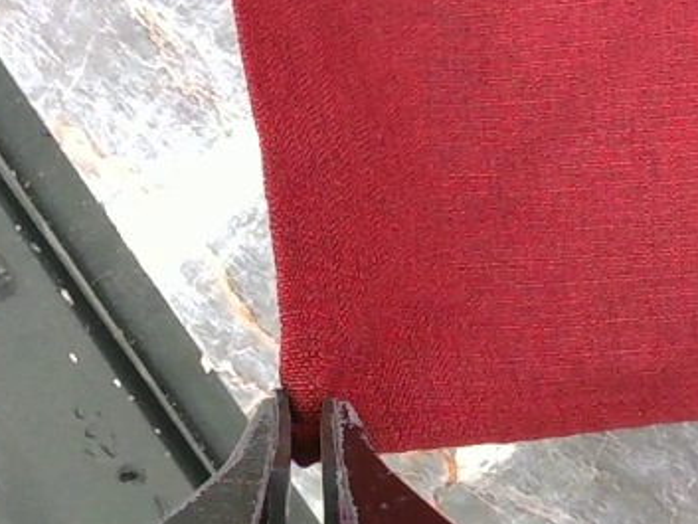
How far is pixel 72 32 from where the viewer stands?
0.230 meters

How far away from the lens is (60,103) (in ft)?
0.751

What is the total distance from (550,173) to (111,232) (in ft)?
0.410

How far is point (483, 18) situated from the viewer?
20.3 cm

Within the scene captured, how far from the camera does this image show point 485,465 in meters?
0.215

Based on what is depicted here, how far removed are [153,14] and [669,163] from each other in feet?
0.487

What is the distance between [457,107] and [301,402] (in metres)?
0.091

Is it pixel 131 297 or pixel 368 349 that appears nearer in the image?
pixel 368 349

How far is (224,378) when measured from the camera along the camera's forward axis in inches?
8.72

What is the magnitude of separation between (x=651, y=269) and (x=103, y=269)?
151 mm

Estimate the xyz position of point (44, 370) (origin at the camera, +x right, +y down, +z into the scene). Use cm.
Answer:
(-9.0, 3.2, 22.4)

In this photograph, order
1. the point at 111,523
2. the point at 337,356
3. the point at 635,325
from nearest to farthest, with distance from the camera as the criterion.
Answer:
the point at 337,356 → the point at 635,325 → the point at 111,523

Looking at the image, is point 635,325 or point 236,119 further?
point 236,119

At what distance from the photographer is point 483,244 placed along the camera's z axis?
195mm

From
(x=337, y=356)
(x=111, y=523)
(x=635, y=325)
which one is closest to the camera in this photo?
(x=337, y=356)

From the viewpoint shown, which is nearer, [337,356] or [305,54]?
[337,356]

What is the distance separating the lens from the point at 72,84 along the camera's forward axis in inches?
9.01

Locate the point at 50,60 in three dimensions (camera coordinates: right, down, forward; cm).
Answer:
(-8.9, -6.0, 23.0)

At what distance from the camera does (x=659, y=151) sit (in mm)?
199

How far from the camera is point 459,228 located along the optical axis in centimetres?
19.5

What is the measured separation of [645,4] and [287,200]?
0.105 m

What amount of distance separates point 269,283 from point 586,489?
0.346 ft

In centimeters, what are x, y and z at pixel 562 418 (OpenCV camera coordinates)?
(5.3, 3.9, 19.2)
